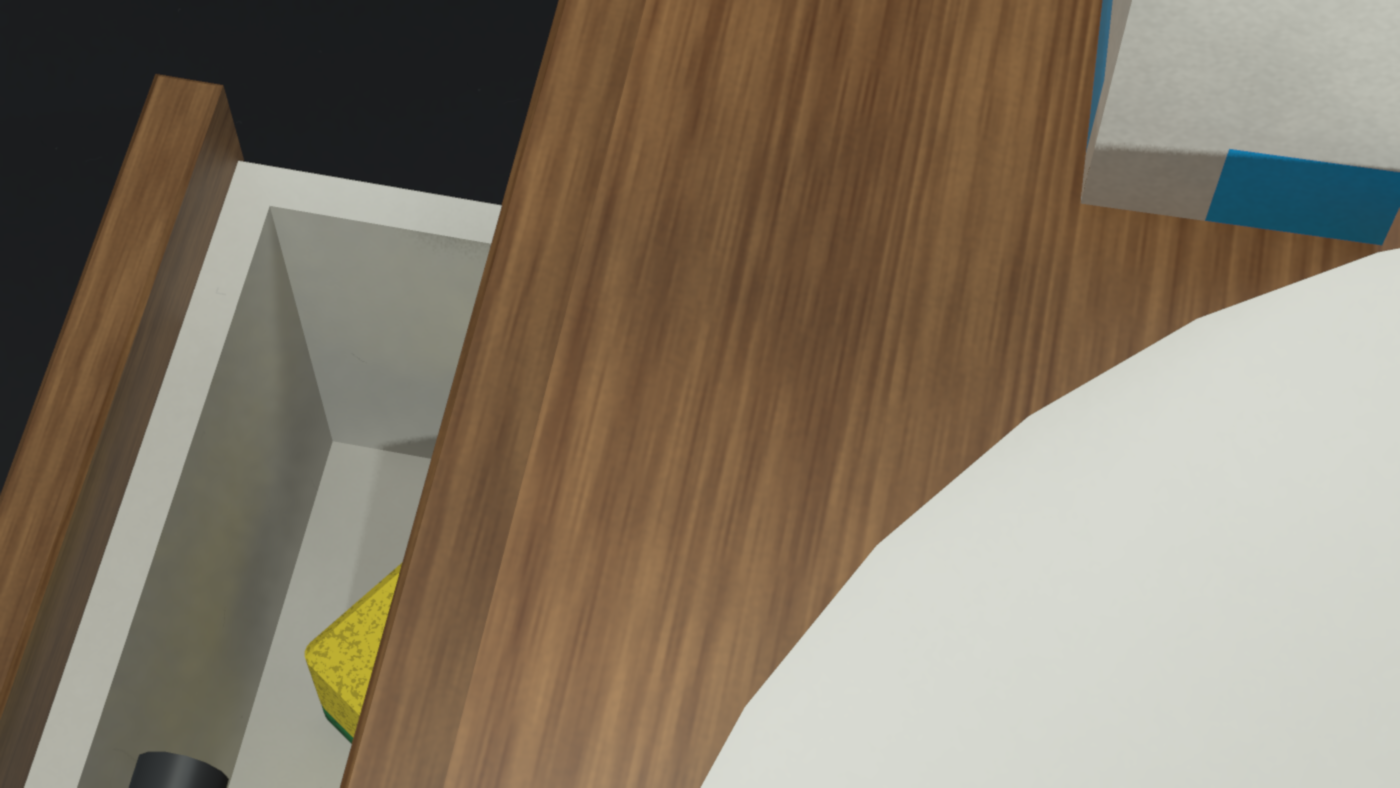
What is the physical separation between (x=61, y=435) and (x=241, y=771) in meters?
0.112

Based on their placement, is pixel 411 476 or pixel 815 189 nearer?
pixel 815 189

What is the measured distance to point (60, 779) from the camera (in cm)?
38.9

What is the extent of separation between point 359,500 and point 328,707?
0.051 meters

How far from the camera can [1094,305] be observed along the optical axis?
243 millimetres

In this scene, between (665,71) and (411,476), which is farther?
(411,476)

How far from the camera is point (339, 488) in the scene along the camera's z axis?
513mm

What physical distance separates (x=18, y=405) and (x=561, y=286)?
95.0 centimetres

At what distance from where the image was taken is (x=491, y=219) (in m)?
0.439

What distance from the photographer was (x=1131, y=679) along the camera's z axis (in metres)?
0.212

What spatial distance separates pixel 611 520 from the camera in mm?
231

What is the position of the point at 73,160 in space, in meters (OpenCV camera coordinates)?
(-0.250, -0.093, 1.003)

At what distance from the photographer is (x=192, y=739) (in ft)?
1.479

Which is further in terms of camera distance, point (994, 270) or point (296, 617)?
point (296, 617)

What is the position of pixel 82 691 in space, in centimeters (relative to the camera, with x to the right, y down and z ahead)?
(-9.8, 4.7, 39.6)

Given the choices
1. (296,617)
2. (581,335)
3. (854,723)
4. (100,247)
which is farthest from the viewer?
(296,617)

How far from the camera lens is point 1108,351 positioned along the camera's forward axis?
240 mm

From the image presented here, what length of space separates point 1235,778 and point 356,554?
0.317 metres

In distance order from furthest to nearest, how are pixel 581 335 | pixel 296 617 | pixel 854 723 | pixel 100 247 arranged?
pixel 296 617
pixel 100 247
pixel 581 335
pixel 854 723

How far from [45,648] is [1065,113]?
20.4cm

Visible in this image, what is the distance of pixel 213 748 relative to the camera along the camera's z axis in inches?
18.36

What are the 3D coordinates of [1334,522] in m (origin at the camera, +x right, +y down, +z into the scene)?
(0.055, 0.011, 0.219)

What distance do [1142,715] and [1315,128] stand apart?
5.8 cm
